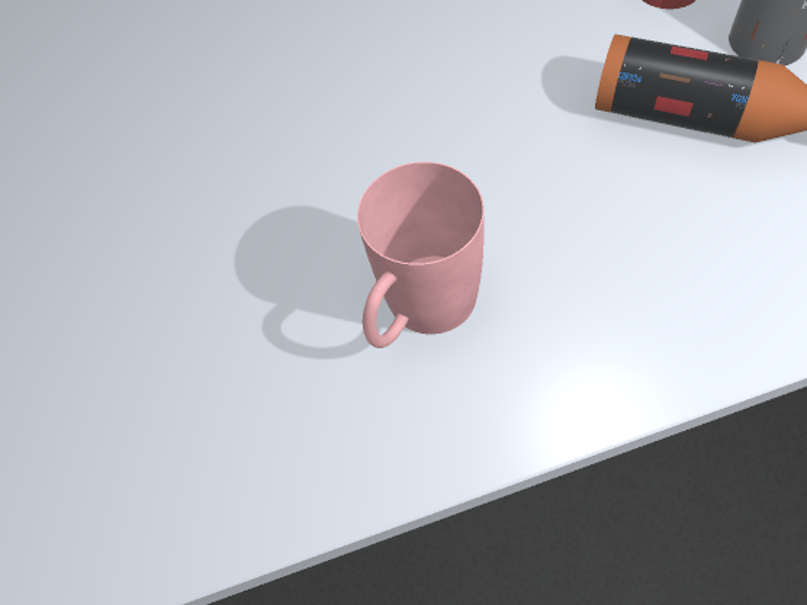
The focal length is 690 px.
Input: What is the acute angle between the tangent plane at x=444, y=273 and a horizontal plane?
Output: 89 deg
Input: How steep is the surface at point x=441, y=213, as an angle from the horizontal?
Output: 87 deg
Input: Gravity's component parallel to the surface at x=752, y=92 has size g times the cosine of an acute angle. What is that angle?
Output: 55 deg
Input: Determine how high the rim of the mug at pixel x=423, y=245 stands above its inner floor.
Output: 0.114 m
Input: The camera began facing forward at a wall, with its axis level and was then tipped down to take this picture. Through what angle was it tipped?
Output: 60 deg
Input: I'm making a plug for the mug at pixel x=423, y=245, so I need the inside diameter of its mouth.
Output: 0.087 m
